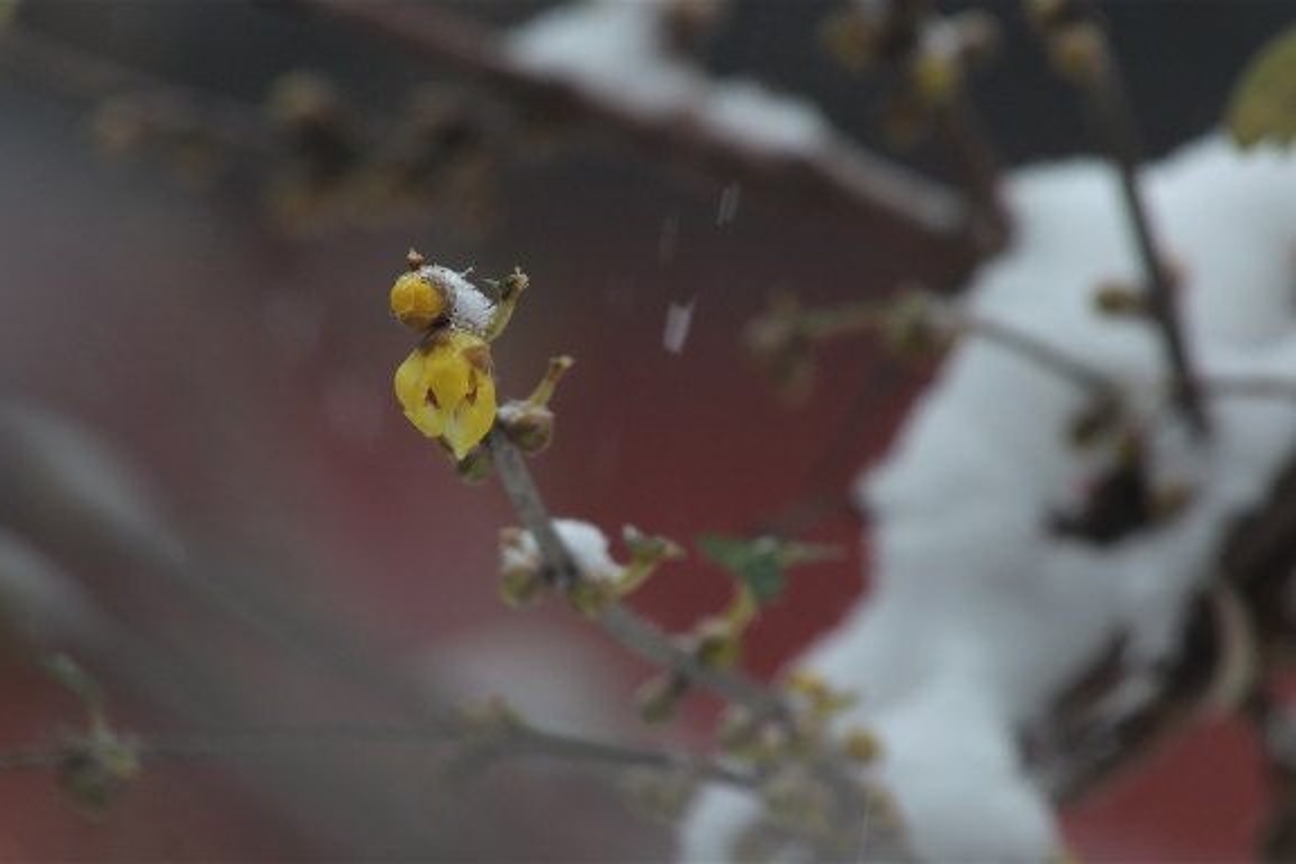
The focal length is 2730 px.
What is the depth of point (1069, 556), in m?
0.56
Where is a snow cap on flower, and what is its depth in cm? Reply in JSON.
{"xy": [574, 543], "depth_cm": 34.8}
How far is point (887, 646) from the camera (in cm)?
55.7
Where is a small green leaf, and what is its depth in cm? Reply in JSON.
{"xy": [759, 561], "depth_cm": 38.5}
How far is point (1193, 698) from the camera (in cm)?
53.7
